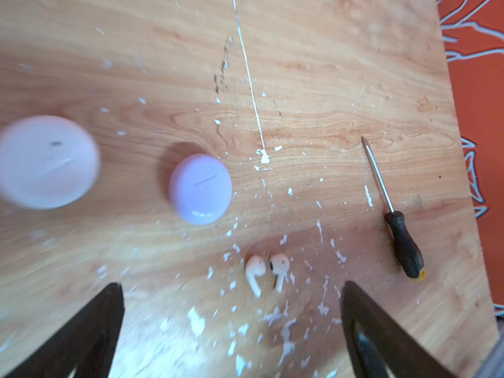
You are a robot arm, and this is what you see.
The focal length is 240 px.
**Question:** Is the shut lavender round case at <201, 188> more than 3 cm in width?
A: Yes B: No
**Answer:** A

**Question:** Please identify which of the shut lavender round case at <201, 188> and the black-handled screwdriver at <402, 237> is nearest the camera.
A: the black-handled screwdriver B: the shut lavender round case
**Answer:** B

**Question:** Compute the norm of the vector from the shut lavender round case at <201, 188> to the black-handled screwdriver at <402, 237>.
A: 29.3 cm B: 18.6 cm
**Answer:** A

**Question:** Tell me the distance from the viewpoint to the pale pink-white round case at <43, 162>.
A: 13.1 cm B: 19.7 cm
**Answer:** A

